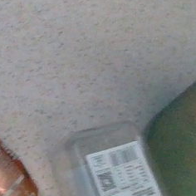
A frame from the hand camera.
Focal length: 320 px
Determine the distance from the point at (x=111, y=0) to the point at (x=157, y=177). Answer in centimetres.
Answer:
27.3 cm
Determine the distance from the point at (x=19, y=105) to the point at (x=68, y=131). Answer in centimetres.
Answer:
5.9 cm
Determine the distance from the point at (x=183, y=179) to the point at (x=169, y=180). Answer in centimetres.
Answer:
2.0 cm
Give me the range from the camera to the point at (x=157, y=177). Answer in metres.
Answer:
0.307 m
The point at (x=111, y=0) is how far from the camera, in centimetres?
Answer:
47.6 cm
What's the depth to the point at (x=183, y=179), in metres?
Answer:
0.297 m
